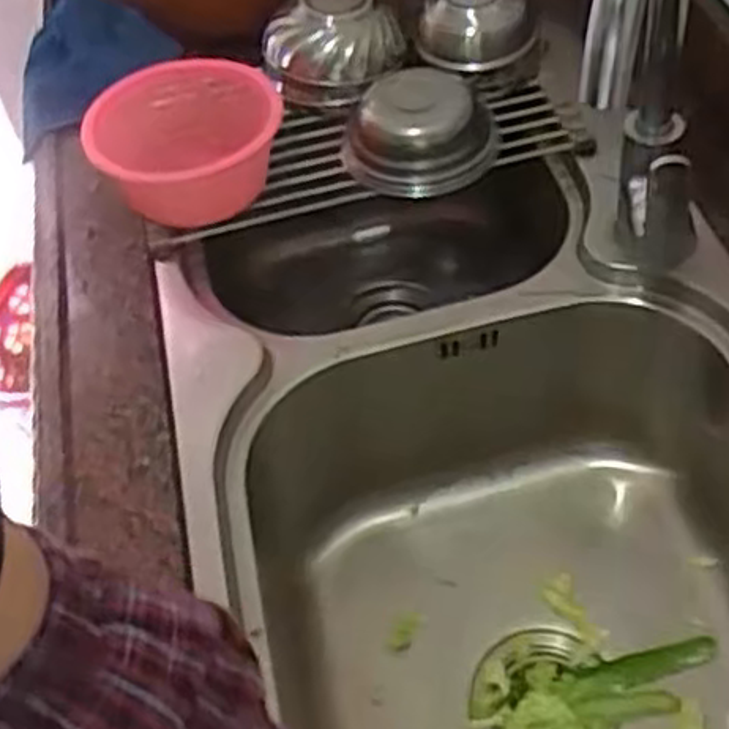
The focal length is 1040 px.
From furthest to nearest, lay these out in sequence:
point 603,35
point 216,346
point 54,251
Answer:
point 54,251 → point 216,346 → point 603,35

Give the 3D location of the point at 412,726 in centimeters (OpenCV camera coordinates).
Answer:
(3.6, 25.9, 77.8)

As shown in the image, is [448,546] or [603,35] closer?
[603,35]

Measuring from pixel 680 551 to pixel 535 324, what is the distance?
0.22 meters

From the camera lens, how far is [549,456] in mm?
864

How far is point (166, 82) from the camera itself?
2.759 ft

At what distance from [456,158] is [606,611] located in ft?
1.22

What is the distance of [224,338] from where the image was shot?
0.76 meters

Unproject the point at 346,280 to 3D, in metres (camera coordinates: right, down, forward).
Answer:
(-0.018, -0.085, 1.042)

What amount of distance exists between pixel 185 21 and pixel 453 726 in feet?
2.11

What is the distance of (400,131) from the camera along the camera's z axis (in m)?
0.80

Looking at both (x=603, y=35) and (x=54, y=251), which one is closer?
(x=603, y=35)

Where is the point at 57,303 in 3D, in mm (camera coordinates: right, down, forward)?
(-227, -46, 787)

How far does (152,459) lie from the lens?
0.70 meters

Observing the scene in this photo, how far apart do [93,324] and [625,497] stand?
0.44 metres

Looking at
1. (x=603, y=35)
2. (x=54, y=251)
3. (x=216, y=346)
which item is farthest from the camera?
(x=54, y=251)

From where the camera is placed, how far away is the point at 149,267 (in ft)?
2.63

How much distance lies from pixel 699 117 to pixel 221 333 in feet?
1.30

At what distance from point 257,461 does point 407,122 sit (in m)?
0.28

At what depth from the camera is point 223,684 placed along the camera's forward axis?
39.9 cm

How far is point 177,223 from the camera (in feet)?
2.73

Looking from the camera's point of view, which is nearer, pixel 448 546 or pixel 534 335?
pixel 534 335

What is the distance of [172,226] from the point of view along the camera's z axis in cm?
82.2
